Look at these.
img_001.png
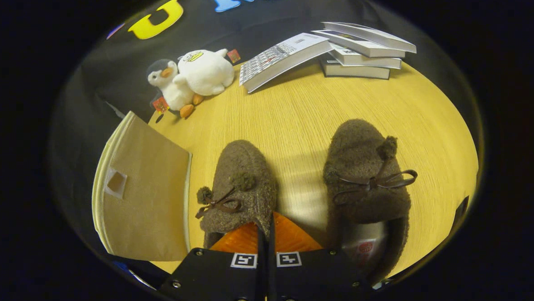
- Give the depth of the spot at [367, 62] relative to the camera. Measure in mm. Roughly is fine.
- The depth is 197 mm.
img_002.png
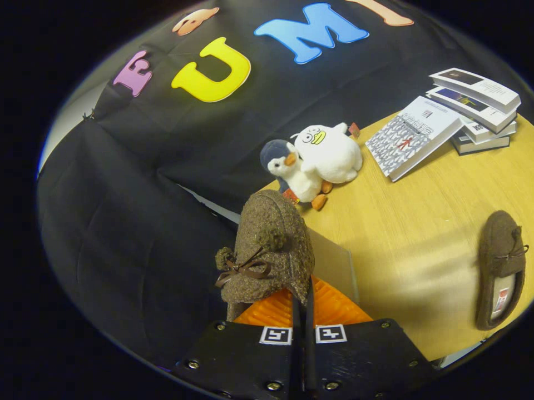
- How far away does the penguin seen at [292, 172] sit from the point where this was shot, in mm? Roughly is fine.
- Its depth is about 451 mm.
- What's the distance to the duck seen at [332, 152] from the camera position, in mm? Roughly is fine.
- About 404 mm.
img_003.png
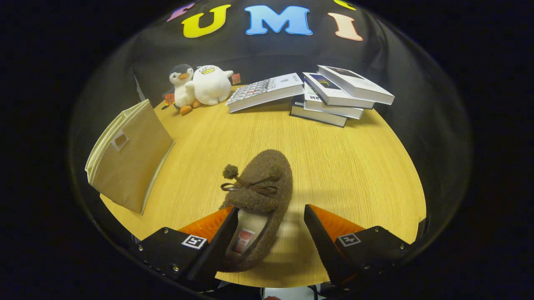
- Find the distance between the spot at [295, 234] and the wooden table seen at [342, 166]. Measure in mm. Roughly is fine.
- I'd say 180 mm.
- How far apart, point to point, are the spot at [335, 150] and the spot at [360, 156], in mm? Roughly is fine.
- Straight line: 64 mm.
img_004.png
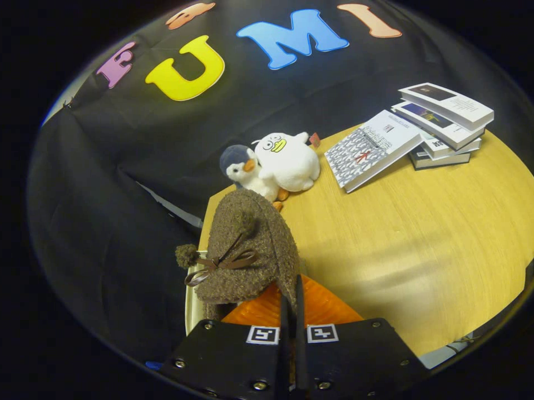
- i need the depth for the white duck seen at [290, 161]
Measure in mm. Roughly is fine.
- It's roughly 444 mm from the lens.
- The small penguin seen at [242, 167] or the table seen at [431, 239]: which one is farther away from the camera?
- The small penguin is more distant.
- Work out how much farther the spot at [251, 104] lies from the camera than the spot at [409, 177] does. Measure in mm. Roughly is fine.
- Looks like 292 mm.
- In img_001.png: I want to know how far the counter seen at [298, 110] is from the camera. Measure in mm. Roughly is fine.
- Close to 261 mm.
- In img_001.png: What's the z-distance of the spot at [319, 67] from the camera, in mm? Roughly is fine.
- Looks like 301 mm.
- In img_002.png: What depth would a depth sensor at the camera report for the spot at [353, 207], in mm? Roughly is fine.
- Roughly 407 mm from the viewpoint.
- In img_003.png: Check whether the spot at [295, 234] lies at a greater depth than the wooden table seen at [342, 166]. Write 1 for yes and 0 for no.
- 0
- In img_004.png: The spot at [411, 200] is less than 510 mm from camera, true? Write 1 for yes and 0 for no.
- 1
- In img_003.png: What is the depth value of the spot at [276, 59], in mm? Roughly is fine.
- It's about 554 mm away.
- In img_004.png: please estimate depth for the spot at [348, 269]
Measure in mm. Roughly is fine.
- 313 mm.
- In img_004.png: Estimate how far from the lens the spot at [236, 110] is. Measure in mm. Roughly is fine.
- Its depth is about 631 mm.
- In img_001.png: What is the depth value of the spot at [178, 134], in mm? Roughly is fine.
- I'd say 378 mm.
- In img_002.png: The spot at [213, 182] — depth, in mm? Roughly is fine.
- About 946 mm from the camera.
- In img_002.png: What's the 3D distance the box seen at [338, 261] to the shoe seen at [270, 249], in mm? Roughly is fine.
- My estimate is 224 mm.
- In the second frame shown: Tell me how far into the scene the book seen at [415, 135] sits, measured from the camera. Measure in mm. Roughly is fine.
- I'd estimate 283 mm.
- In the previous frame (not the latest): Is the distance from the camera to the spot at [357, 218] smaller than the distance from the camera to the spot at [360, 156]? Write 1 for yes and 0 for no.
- 1
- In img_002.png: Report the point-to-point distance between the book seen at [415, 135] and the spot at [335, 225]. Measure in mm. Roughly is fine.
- They're about 321 mm apart.
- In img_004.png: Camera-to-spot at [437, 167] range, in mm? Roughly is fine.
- Roughly 282 mm.
